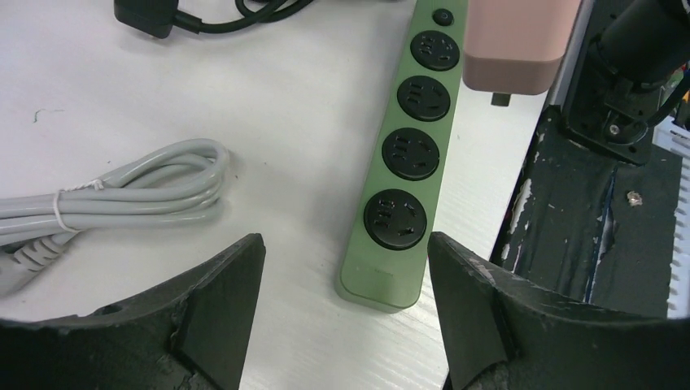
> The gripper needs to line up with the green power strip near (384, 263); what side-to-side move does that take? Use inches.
right by 0.8
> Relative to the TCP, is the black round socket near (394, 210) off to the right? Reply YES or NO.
YES
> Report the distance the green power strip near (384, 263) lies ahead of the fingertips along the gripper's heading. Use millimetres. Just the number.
13
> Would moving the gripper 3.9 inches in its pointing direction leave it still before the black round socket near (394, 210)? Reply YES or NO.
NO
